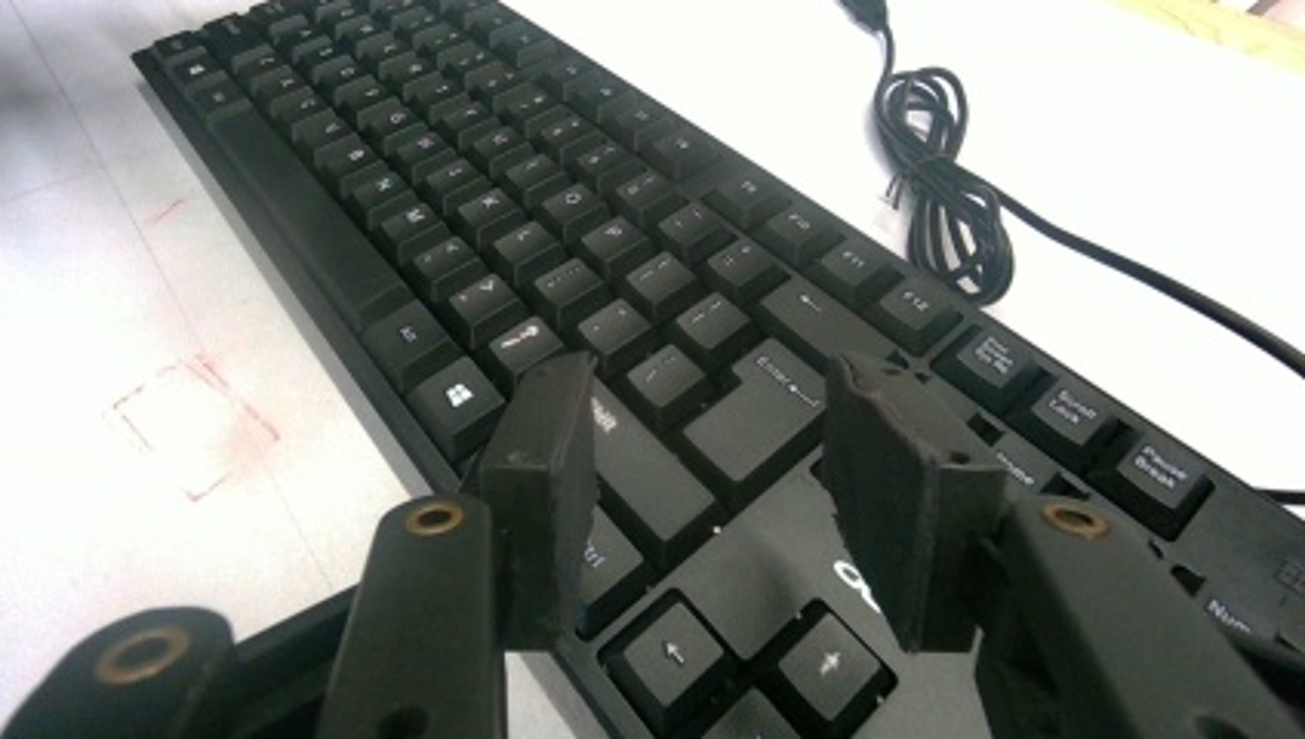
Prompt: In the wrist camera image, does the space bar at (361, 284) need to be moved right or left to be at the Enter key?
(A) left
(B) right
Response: B

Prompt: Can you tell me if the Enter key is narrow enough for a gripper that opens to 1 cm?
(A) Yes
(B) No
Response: B

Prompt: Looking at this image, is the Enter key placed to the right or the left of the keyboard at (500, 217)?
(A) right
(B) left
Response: A

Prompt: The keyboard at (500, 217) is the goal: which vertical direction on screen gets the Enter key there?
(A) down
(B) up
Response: B

